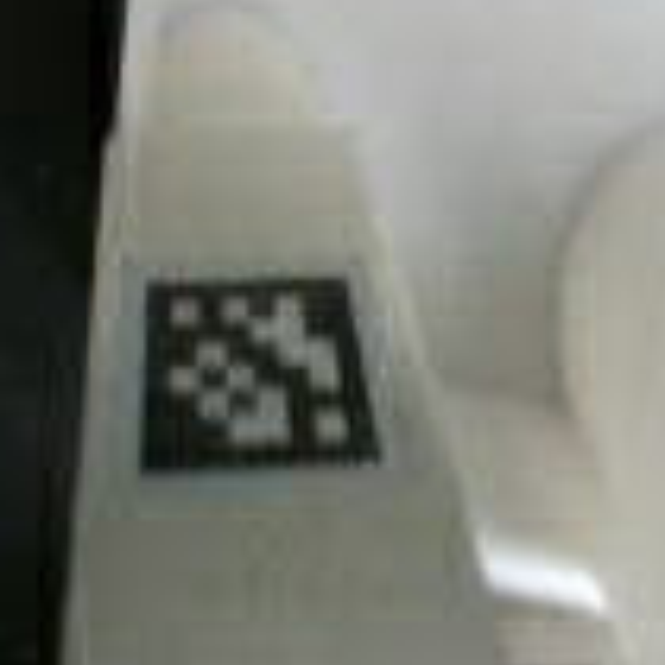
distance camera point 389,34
14.9 cm.
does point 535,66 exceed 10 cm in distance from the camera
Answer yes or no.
yes
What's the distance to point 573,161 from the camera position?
Roughly 15.9 cm.
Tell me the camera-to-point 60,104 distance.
Around 14.4 cm.
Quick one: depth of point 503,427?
Depth: 16.4 cm.
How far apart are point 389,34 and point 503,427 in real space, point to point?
About 4.0 cm.
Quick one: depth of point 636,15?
Depth: 15.5 cm.
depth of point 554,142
15.8 cm.
